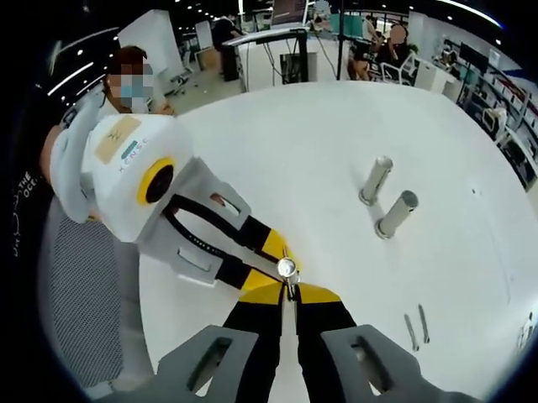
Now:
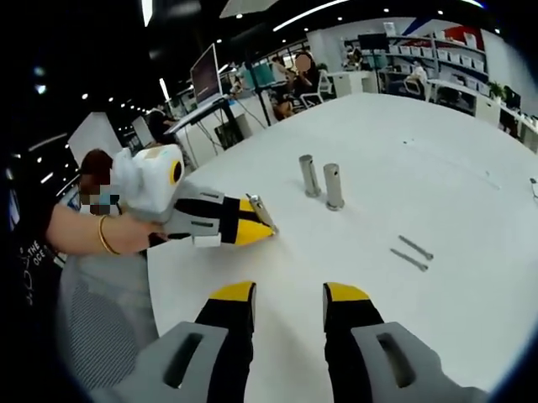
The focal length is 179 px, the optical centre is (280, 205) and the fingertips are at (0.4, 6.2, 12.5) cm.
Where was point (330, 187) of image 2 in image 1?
[393, 212]
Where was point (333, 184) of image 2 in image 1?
[399, 214]
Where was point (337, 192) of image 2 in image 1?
[396, 222]
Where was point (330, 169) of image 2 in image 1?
[410, 203]
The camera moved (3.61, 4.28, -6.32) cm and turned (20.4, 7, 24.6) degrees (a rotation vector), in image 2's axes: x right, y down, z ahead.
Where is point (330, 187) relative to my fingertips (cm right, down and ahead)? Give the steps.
Match in image 1: (393, 212)
Lens distortion: too large to triangulate
Depth by eye: about 22.1 cm
Right of the camera: about 6.4 cm
Down from the camera: about -2.3 cm
Offset = (right, down, depth) - fingertips = (6.4, -2.3, 22.1) - (0.4, 6.2, 12.5) = (6.0, -8.5, 9.6) cm
Between the fingers? no
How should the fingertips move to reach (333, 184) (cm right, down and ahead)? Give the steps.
Match in image 1: (399, 214)
Lens distortion: too large to triangulate
Depth by eye: about 21.5 cm
Right of the camera: about 6.6 cm
Down from the camera: about -2.6 cm
Offset = (right, down, depth) - fingertips = (6.6, -2.6, 21.5) - (0.4, 6.2, 12.5) = (6.2, -8.8, 9.0) cm
Between the fingers? no
